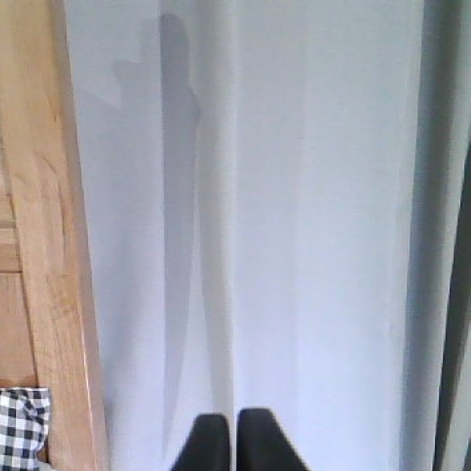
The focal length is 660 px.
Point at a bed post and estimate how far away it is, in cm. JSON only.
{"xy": [26, 30], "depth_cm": 62.6}
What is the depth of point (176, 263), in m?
0.862
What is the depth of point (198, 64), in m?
0.761
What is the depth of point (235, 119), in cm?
73.5
